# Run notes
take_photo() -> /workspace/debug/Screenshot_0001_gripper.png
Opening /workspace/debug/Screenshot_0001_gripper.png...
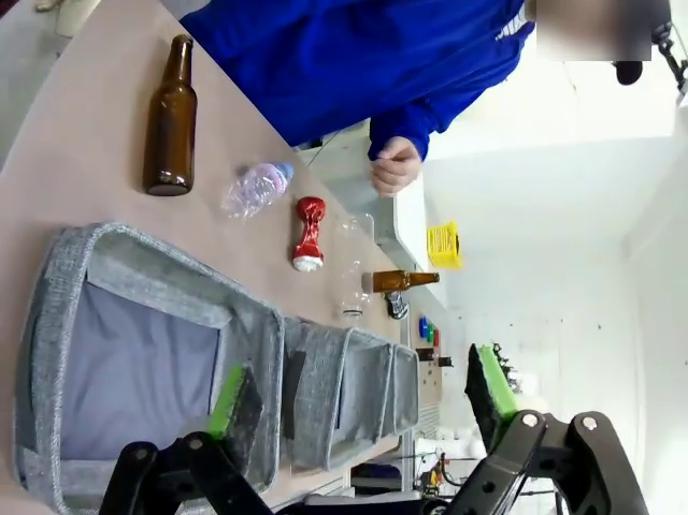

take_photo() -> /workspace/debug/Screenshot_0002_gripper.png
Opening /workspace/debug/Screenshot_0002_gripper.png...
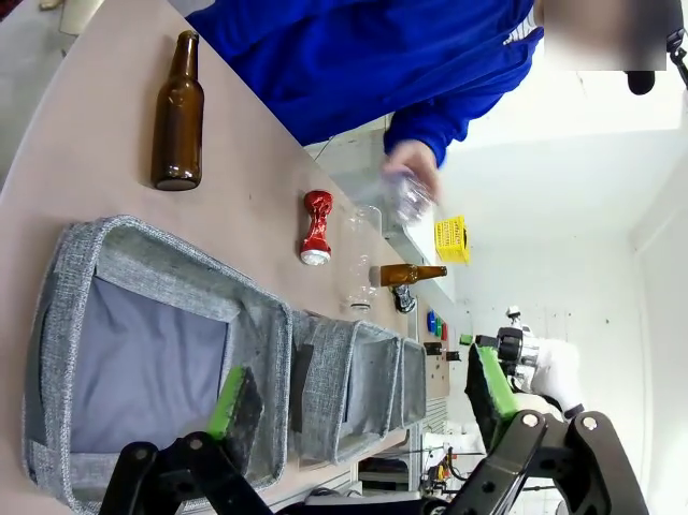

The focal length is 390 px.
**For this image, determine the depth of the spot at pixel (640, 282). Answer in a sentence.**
The spot at pixel (640, 282) is at a depth of 3.00 metres.

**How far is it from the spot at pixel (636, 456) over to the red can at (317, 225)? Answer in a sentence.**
In the real scene, the spot at pixel (636, 456) and the red can at (317, 225) are separated by 3.95 metres, point to point.

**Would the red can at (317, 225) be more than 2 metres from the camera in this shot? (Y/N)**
N

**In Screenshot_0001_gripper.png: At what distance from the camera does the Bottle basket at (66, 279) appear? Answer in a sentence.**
In camera coordinates, the Bottle basket at (66, 279) has a depth of 0.22 metres.

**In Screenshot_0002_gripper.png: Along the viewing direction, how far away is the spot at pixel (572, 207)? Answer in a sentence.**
The camera sees the spot at pixel (572, 207) at a depth of 2.80 metres.

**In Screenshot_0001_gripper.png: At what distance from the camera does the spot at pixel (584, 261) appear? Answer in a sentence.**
The z-distance from the camera to the spot at pixel (584, 261) is 3.35 metres.

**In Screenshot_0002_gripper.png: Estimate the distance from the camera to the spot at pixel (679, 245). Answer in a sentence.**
The spot at pixel (679, 245) lies at roughly 2.11 metres from the camera.

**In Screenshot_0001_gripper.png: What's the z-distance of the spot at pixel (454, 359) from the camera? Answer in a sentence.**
Along the camera's viewing axis, the spot at pixel (454, 359) is 3.65 metres out.

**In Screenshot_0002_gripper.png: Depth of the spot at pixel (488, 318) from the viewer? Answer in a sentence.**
Looking through the camera, the spot at pixel (488, 318) is about 3.62 metres away.

